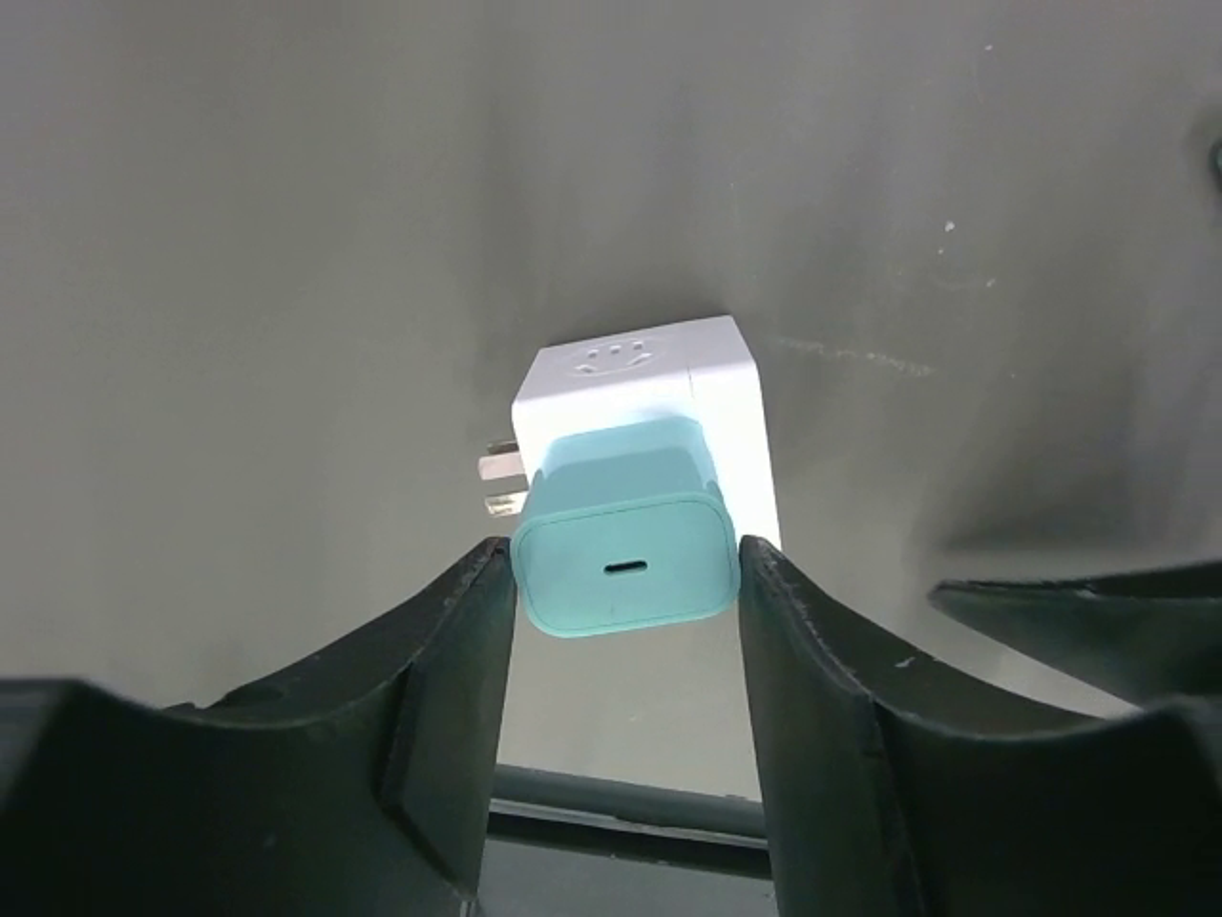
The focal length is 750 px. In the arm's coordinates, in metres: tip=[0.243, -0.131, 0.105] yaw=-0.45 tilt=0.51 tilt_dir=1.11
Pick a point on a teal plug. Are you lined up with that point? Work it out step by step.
Teal plug: at (625, 545)
Where the gripper would land: (625, 555)
Gap right in the image ≈ 0.001 m
Gap up in the image ≈ 0.008 m
Image right, in the arm's axes = (cos(yaw), sin(yaw)) = (cos(-0.45), sin(-0.45)) = (0.900, -0.435)
Image up, in the arm's axes = (-sin(yaw), cos(yaw)) = (0.435, 0.900)
Move = gap right × image right + gap up × image up = 0.001 × (0.900, -0.435) + 0.008 × (0.435, 0.900) = (0.004, 0.007) m
New position = tip + move = (0.243, -0.131) + (0.004, 0.007) = (0.247, -0.124) m
Length of the move = √(0.004² + 0.007²) = 0.008 m
Lined up (within 0.02 m)? 0.008 < 0.02, so yes
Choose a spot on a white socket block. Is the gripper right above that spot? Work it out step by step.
White socket block: at (694, 371)
Where the gripper would land: (625, 555)
Gap right in the image ≈ 0.016 m
Gap up in the image ≈ 0.029 m
Image right, in the arm's axes = (cos(yaw), sin(yaw)) = (cos(-0.45), sin(-0.45)) = (0.900, -0.435)
Image up, in the arm's axes = (-sin(yaw), cos(yaw)) = (0.435, 0.900)
Move = gap right × image right + gap up × image up = 0.016 × (0.900, -0.435) + 0.029 × (0.435, 0.900) = (0.027, 0.019) m
New position = tip + move = (0.243, -0.131) + (0.027, 0.019) = (0.270, -0.112) m
Length of the move = √(0.027² + 0.019²) = 0.033 m
Lined up (within 0.02 m)? 0.033 ≥ 0.02, so no
